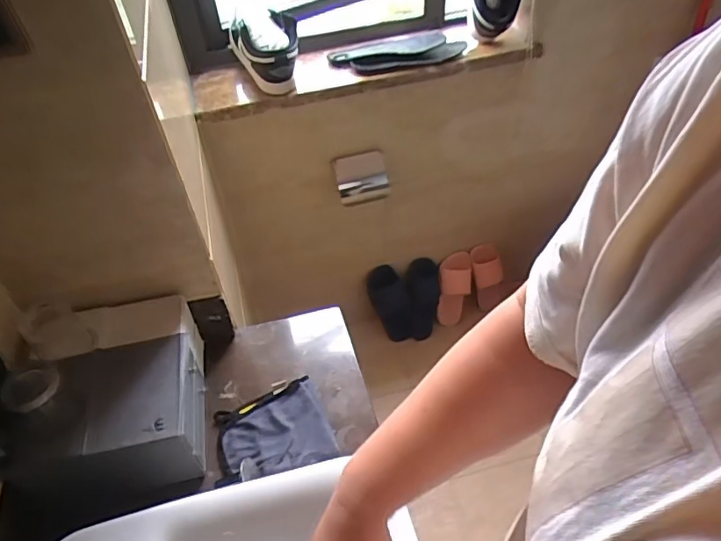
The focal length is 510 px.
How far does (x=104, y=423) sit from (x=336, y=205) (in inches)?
35.95

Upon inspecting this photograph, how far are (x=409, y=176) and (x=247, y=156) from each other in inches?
19.71

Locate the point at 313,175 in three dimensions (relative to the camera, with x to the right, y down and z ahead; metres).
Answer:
(-0.123, -0.250, 1.335)

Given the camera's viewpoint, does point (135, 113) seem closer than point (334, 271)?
Yes

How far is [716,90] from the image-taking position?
0.668ft

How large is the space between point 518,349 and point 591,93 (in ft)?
4.103

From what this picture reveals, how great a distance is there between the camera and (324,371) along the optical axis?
2.904 feet

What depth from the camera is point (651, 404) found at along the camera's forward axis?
0.661ft

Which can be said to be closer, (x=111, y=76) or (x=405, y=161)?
(x=111, y=76)

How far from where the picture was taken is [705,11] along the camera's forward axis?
1.316 m

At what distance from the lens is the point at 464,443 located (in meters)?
0.407

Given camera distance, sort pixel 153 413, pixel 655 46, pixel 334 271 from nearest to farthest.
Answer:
pixel 153 413 < pixel 655 46 < pixel 334 271

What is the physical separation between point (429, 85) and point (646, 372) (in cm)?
114.7

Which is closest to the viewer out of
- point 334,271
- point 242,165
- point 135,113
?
point 135,113

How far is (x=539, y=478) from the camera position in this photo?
0.834ft

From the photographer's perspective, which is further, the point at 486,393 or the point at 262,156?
the point at 262,156

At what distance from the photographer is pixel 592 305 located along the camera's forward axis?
10.42 inches

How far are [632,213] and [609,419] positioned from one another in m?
0.090

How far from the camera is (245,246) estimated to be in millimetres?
1458

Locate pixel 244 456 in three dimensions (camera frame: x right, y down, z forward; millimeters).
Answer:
(-176, 281, 765)

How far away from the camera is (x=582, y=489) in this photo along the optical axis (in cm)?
21.8

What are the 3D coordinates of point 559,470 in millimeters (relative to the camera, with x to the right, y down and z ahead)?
(91, 91, 236)

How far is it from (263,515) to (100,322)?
1.254ft
